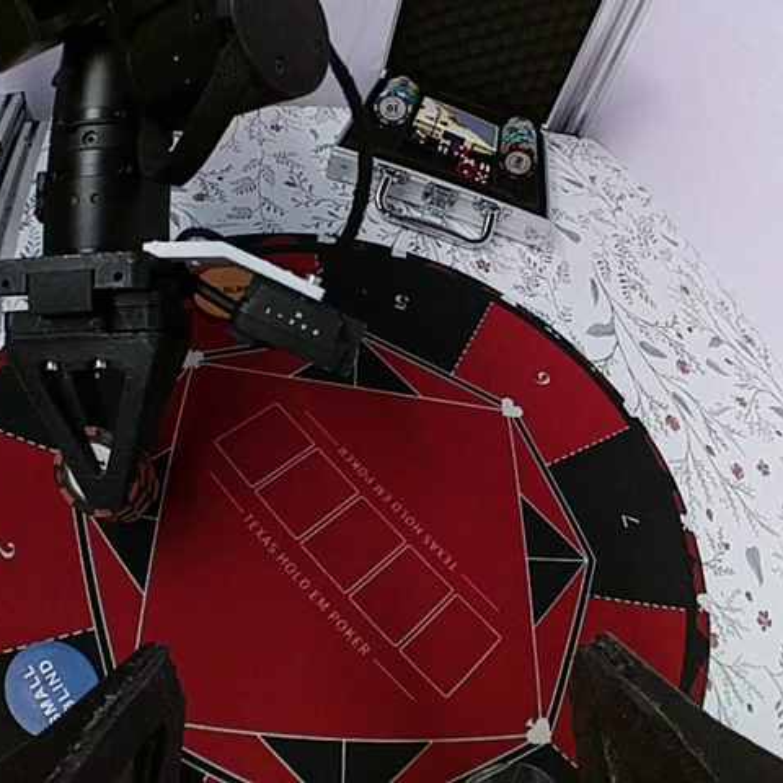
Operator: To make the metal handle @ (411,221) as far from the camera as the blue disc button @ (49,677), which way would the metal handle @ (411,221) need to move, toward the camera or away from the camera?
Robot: Toward the camera
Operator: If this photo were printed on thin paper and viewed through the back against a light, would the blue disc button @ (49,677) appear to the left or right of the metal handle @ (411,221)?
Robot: Right
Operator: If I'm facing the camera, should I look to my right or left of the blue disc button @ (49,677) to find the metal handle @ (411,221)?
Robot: Left
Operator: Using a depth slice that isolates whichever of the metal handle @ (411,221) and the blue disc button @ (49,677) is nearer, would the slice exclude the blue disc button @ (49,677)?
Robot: No
